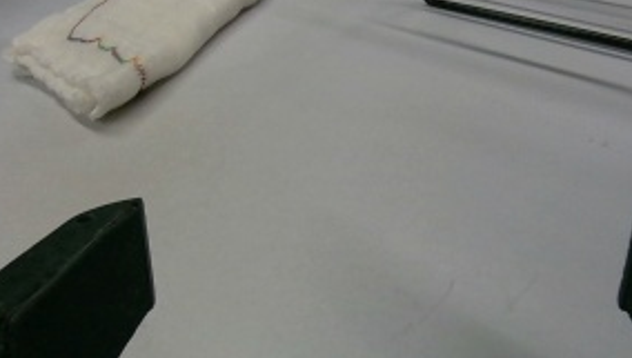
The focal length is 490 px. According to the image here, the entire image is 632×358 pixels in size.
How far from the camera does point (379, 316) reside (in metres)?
0.152

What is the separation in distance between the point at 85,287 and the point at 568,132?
6.85 inches

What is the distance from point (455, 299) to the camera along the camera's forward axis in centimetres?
14.9

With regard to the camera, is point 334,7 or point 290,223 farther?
point 334,7

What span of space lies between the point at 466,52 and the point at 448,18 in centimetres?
3.2

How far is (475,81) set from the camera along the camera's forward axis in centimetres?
21.3

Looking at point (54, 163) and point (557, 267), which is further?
point (54, 163)

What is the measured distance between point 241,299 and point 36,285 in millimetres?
110

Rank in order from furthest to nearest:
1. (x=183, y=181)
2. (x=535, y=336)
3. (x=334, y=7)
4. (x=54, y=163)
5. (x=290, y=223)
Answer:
(x=334, y=7)
(x=54, y=163)
(x=183, y=181)
(x=290, y=223)
(x=535, y=336)

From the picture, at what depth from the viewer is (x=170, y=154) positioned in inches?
9.16

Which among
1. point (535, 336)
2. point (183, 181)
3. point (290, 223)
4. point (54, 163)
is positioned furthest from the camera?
point (54, 163)

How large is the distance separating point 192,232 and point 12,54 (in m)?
0.212

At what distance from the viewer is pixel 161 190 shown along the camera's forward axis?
0.714 feet

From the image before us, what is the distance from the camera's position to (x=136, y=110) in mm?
266

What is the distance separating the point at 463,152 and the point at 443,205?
27 millimetres

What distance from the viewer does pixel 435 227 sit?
0.168m

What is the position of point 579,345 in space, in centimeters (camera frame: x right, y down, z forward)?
(7.4, 4.7, 13.1)

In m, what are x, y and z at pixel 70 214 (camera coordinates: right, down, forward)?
(-0.110, 0.016, 0.223)

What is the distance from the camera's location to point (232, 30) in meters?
0.297

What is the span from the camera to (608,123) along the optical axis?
0.586ft

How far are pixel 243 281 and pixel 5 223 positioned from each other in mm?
131

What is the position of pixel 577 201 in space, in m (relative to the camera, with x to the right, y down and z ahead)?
(0.090, 0.008, 0.161)

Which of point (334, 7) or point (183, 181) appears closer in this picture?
point (183, 181)
